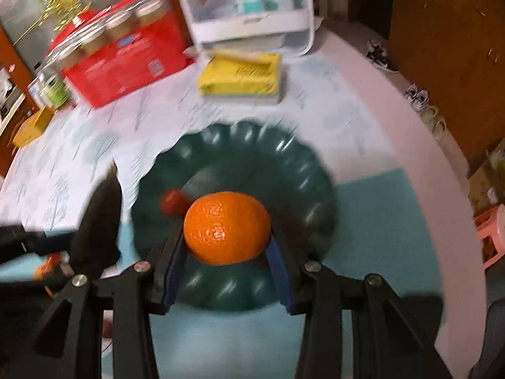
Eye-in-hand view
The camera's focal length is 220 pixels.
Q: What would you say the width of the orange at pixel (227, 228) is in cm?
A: 4.3
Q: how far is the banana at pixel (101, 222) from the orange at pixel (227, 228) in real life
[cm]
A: 9.2
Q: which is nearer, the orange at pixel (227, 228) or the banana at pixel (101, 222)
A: orange
